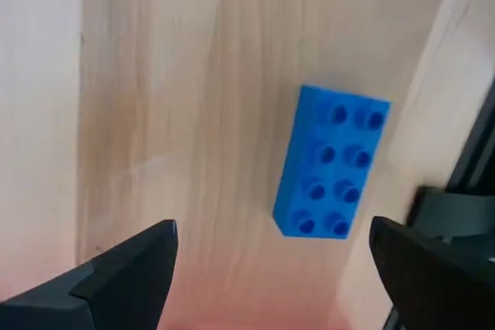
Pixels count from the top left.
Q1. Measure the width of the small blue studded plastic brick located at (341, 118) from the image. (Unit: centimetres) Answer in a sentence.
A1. The breadth of the small blue studded plastic brick located at (341, 118) is about 3.5 centimetres.

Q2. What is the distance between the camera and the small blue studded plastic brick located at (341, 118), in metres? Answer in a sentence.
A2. The camera sees the small blue studded plastic brick located at (341, 118) at a depth of 0.122 metres.

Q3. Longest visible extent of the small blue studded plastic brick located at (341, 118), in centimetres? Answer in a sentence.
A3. Lengthwise, the small blue studded plastic brick located at (341, 118) comes in at around 6.3 centimetres.

